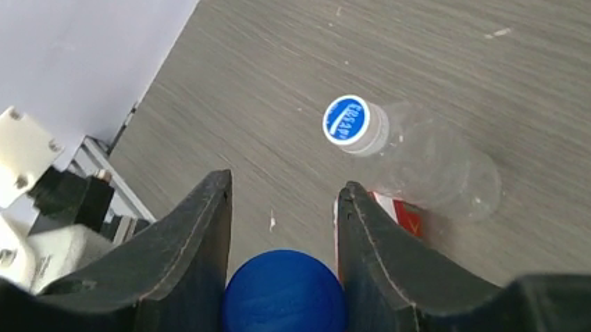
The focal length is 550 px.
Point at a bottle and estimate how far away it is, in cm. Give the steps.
Pixel: (420, 163)
Edges: (397, 198), (429, 110)
Apparent span = √((429 − 397)² + (198 − 110)²) = 94 px
True span ≈ 5.9 cm
Depth = focal length × true span / apparent span = 550 × 5.9 / 94 = 34.5 cm
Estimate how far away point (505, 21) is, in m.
0.49
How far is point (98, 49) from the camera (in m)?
0.79
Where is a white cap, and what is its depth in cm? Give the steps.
Pixel: (355, 124)
Edges: (325, 110), (386, 141)
Apparent span = √((386 − 325)² + (141 − 110)²) = 68 px
True span ≈ 3.8 cm
Depth = focal length × true span / apparent span = 550 × 3.8 / 68 = 30.7 cm
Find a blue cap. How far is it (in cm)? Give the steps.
Pixel: (284, 318)
Edges: (223, 322), (345, 322)
Apparent span = 345 − 223 = 122 px
True span ≈ 2.6 cm
Depth = focal length × true span / apparent span = 550 × 2.6 / 122 = 11.7 cm
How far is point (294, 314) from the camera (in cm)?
11.5
